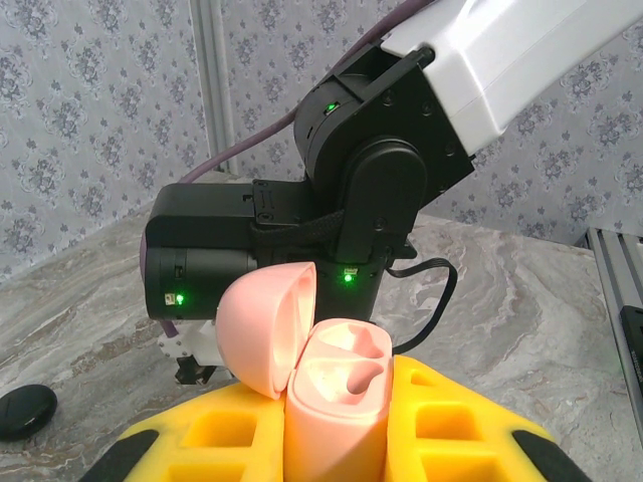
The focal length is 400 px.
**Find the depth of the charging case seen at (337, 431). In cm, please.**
Around 6.7 centimetres.

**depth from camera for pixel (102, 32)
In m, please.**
I'd say 0.573 metres.

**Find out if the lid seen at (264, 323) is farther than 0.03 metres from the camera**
Yes.

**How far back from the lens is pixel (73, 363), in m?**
Maybe 0.397 metres.

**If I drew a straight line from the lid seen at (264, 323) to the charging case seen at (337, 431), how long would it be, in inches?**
Somewhere around 0.9 inches.

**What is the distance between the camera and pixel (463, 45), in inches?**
Maybe 5.3 inches.

